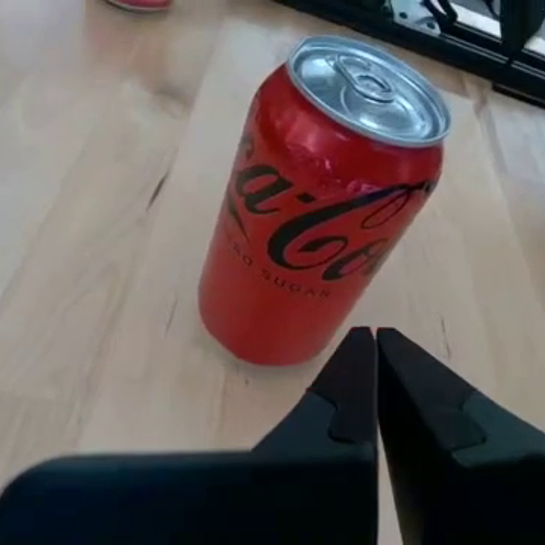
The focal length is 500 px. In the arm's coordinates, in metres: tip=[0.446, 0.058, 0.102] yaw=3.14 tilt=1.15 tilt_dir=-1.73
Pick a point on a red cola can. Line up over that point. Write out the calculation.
Red cola can: at (339, 153)
Going straight down, the gripper lands at: (263, 507)
Offset right in the image: about -0.013 m (as if seen from straight overhead; perspective puts the point's pixel right of the landing spot)
Offset up in the image: about 0.047 m
Image right, in the arm's axes = (cos(yaw), sin(yaw)) = (cos(3.14), sin(3.14)) = (-1.000, 0.002)
Image up, in the arm's axes = (-sin(yaw), cos(yaw)) = (-0.002, -1.000)
Move = offset right * image right + offset up * image up = -0.013 * (-1.000, 0.002) + 0.047 * (-0.002, -1.000) = (0.013, -0.047) m
Target = tip + move = (0.446, 0.058) + (0.013, -0.047) = (0.459, 0.011) m
Length of the move = sqrt(0.013^2 + (-0.047)^2) = 0.049 m
Lined up to begin with (within 0.02 m)? 0.049 >= 0.02, so no
